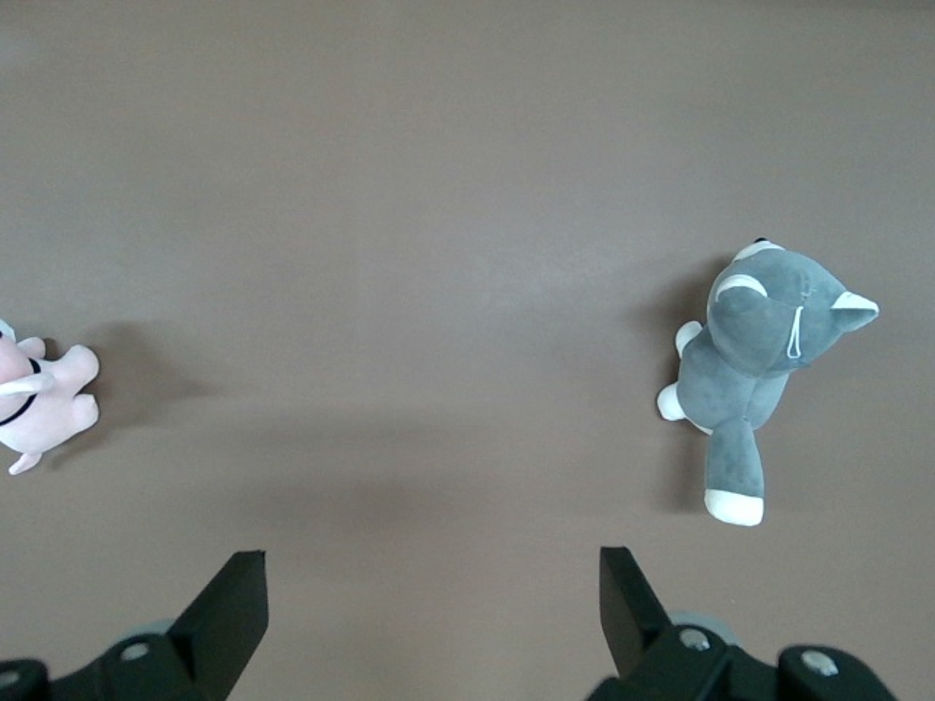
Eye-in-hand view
end effector advance needed to reach the toy located at (x=780, y=310)	327 millimetres
the toy located at (x=780, y=310) left-right relation to gripper	right
